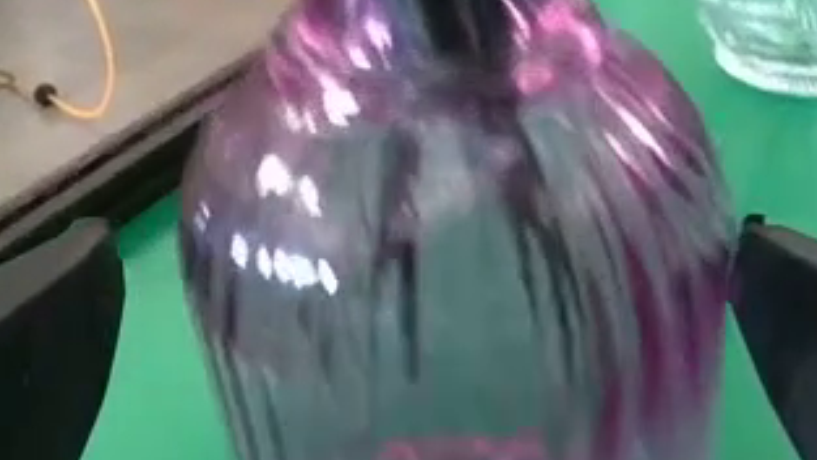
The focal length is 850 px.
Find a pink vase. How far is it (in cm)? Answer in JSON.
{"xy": [458, 220], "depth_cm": 7.7}
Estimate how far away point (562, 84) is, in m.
0.081
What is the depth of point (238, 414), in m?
0.091
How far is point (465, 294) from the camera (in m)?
0.077
